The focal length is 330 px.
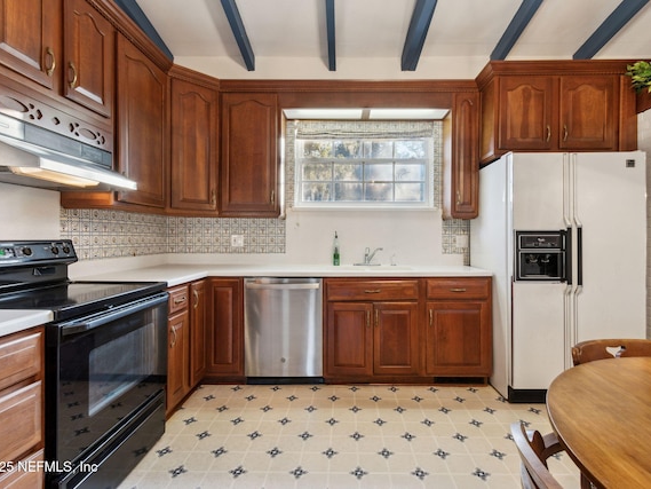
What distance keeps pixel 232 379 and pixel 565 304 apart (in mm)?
2596

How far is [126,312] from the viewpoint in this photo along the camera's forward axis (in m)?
1.62

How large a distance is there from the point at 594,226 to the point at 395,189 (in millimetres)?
1668

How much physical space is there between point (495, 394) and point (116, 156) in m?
3.13

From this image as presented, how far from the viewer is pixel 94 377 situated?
4.78ft

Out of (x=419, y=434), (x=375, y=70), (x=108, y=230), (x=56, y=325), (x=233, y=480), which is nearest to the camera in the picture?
(x=56, y=325)

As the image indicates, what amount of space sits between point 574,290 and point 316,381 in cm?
205

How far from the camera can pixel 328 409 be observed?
2327 millimetres

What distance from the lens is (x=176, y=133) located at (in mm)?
2725

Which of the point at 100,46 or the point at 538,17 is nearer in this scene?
the point at 100,46

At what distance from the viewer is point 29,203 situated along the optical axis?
1.93 metres

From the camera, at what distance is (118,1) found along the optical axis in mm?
2494

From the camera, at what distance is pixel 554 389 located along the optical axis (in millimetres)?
924

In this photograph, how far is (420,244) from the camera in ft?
10.7

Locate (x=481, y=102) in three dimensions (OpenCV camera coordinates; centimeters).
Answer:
(136, -124, 286)

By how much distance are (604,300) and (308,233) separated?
244cm

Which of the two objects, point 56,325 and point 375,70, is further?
point 375,70

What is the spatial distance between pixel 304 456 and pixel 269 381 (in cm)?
95

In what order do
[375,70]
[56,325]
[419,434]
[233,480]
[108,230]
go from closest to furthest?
[56,325]
[233,480]
[419,434]
[108,230]
[375,70]

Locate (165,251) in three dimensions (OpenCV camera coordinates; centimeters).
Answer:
(-153, 7, 326)

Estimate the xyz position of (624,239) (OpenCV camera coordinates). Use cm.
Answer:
(212, -3, 229)

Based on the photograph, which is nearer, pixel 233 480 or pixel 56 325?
pixel 56 325

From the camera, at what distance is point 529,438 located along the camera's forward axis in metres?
0.76
